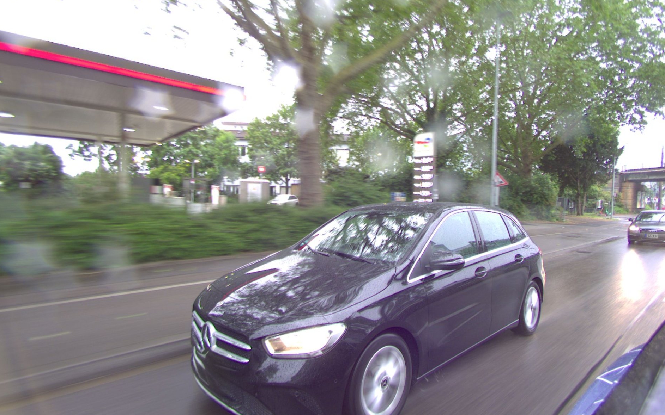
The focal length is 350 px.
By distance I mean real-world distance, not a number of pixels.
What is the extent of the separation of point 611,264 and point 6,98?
2152 centimetres

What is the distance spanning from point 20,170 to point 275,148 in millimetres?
24846

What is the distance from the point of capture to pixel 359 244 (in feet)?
14.6

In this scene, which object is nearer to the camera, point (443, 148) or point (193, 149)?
point (443, 148)

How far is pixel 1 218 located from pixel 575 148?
45298 mm

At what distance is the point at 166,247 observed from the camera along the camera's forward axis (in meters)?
7.21

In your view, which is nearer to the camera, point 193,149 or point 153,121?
point 153,121

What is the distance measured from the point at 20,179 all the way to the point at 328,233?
3817cm

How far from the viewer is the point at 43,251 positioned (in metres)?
5.85

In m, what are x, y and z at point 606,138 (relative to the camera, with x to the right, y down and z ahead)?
(27.91, -6.77, 36.02)

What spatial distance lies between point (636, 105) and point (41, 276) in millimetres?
32367

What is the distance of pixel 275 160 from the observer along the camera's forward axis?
147 ft

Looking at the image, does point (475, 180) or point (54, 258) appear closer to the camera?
point (54, 258)

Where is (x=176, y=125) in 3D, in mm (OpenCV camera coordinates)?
(-8735, -4453, 19489)

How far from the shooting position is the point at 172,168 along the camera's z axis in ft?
136

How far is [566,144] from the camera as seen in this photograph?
36726 millimetres

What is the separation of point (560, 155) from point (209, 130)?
4134cm

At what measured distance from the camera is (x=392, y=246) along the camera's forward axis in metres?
4.69

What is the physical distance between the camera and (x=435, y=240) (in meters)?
3.87

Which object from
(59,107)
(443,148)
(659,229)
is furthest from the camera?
(443,148)

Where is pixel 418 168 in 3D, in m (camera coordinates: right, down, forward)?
(3.90, -1.69, 15.86)

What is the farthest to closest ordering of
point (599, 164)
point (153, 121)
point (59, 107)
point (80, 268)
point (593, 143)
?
point (599, 164) > point (593, 143) > point (153, 121) > point (59, 107) > point (80, 268)

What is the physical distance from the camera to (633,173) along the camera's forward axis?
5483 cm
